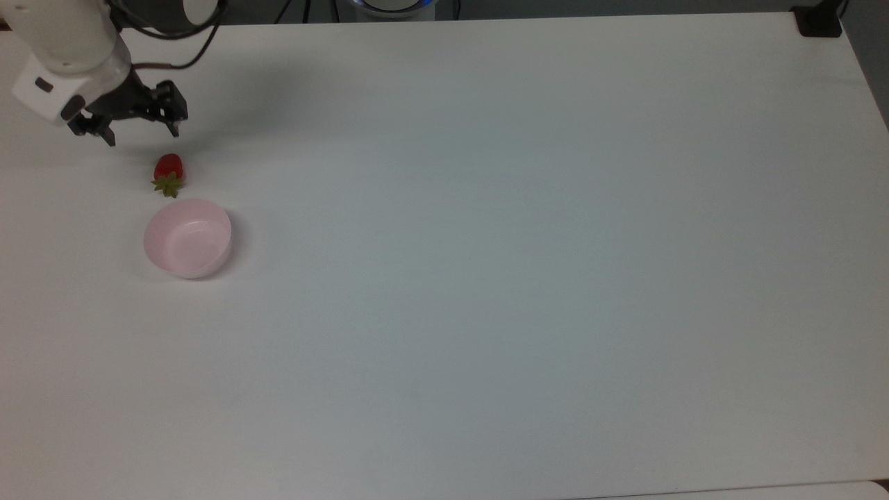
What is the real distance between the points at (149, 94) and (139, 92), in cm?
2.4
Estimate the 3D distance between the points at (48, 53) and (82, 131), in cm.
20.5
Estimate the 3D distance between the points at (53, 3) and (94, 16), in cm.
5.2
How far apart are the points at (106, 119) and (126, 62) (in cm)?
12.5
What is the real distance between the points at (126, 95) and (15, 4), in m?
0.18
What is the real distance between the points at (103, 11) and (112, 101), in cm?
11.0
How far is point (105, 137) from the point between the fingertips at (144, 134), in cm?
5.1
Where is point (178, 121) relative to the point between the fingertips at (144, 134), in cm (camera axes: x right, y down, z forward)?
5.5, -1.6, -1.4
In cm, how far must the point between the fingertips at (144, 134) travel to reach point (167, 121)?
6.4
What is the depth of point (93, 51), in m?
0.66
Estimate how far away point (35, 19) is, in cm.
58.7
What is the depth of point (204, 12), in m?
0.65
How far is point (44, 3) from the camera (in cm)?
57.7
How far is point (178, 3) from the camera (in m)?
0.62
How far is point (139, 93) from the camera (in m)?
0.77
